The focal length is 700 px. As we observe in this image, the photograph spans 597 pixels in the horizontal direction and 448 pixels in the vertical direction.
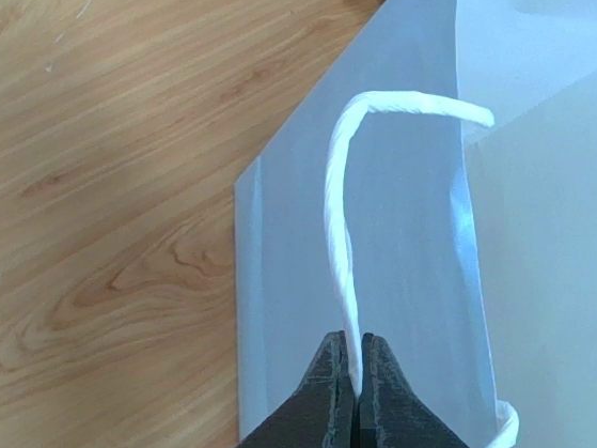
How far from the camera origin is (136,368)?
1.298 feet

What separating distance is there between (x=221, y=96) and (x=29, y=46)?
0.11 m

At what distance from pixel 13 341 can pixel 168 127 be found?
0.501 ft

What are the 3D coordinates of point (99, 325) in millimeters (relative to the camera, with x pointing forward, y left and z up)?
(395, 110, -57)

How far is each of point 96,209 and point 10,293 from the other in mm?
66

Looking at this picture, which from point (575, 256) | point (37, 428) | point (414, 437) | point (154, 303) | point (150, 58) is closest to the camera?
point (414, 437)

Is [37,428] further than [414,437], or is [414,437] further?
[37,428]

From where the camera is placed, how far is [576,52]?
9.92 inches

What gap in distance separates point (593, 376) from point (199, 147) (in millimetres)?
272

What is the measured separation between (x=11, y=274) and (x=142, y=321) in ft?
0.24

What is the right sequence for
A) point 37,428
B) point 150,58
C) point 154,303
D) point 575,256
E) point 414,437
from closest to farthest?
point 414,437
point 575,256
point 37,428
point 154,303
point 150,58

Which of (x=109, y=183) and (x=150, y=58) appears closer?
(x=109, y=183)

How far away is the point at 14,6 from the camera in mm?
423

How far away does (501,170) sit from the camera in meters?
0.28

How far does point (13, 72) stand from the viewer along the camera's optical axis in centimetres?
41.4

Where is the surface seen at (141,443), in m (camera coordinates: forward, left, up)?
(0.387, 0.086, -0.122)

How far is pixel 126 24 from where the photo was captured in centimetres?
44.5

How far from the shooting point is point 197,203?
0.43 m

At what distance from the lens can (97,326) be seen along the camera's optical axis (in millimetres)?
394

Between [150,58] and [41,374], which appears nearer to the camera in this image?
[41,374]

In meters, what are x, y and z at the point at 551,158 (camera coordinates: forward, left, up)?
(0.276, -0.103, 0.026)

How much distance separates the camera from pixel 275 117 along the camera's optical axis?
46.4 centimetres

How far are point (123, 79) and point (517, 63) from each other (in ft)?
0.86
